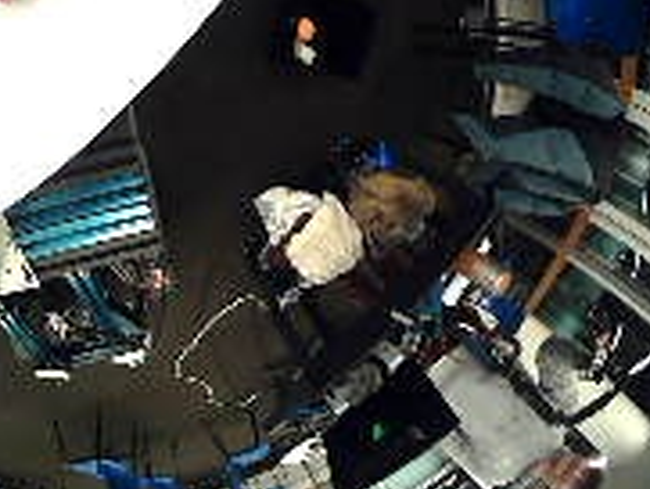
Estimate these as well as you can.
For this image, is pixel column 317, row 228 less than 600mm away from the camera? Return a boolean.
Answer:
False
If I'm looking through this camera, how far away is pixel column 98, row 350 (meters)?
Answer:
0.531m.
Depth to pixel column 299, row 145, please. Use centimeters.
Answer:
119.3cm.
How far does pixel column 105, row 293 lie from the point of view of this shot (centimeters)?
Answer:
44.8cm.
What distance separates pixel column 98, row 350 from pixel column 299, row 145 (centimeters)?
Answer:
109.6cm.
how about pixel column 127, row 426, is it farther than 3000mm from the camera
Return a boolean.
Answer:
False
